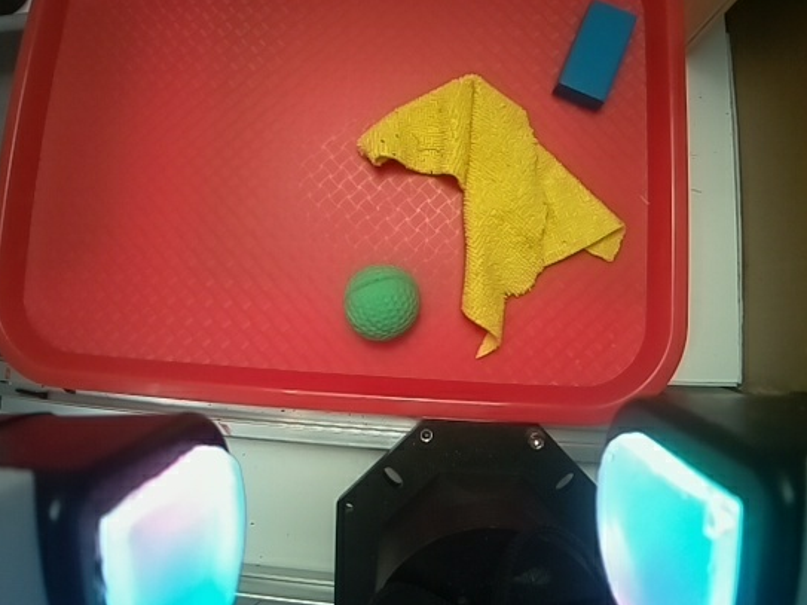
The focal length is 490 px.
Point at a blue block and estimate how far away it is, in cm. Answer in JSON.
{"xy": [596, 51], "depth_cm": 29.0}
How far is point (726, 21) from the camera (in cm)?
30.7
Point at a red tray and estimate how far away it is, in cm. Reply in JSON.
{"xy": [40, 127], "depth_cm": 30.1}
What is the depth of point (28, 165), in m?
0.296
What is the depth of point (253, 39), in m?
0.306
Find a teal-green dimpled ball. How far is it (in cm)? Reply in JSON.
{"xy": [382, 303], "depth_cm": 25.2}
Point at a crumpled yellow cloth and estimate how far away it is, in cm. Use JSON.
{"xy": [509, 192], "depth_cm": 28.0}
